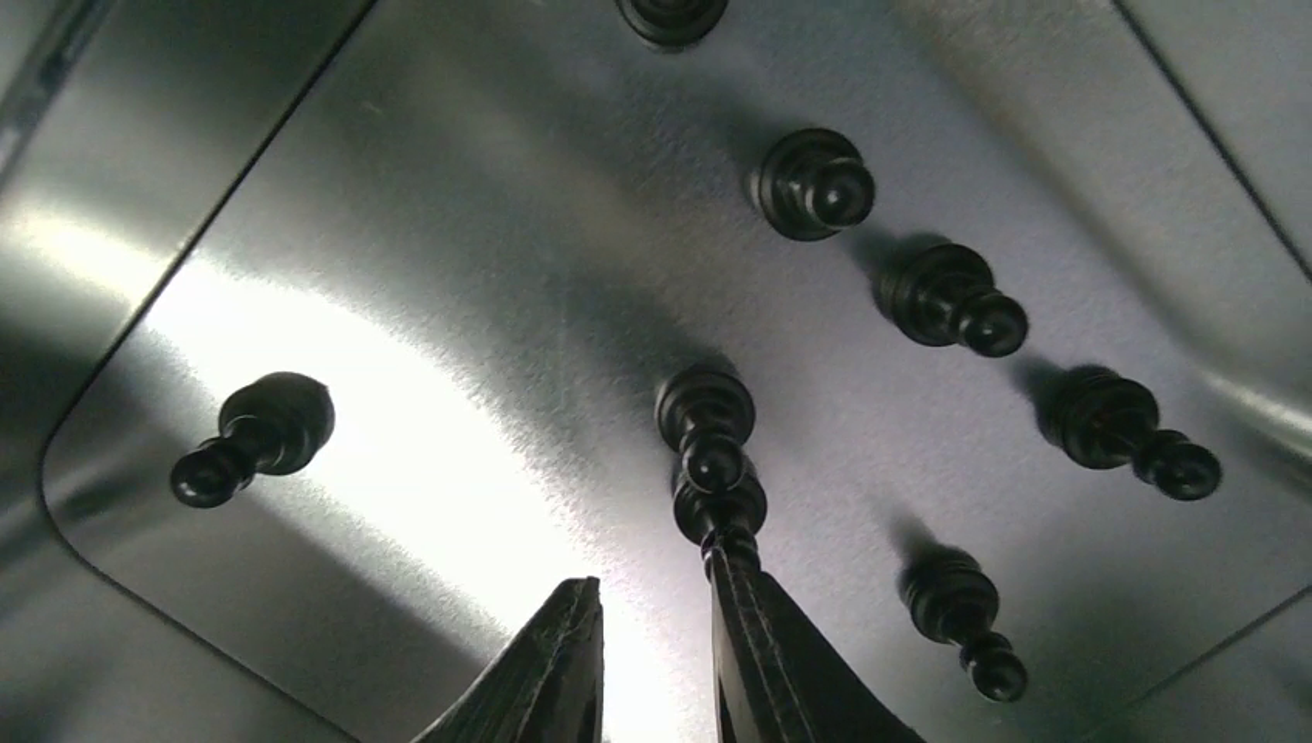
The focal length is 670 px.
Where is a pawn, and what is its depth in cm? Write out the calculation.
Location: (276, 417)
Opposite edges: (171, 478), (330, 399)
Size in pixels = sqrt((330 - 171)^2 + (478 - 399)^2) = 178 px
Physical size ≈ 2.6 cm
Distance from the camera = focal length * physical size / size in pixels = 670 * 2.6 / 178 = 9.8 cm
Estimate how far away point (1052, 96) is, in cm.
9.5
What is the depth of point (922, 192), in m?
0.10
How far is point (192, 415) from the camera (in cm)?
11.0
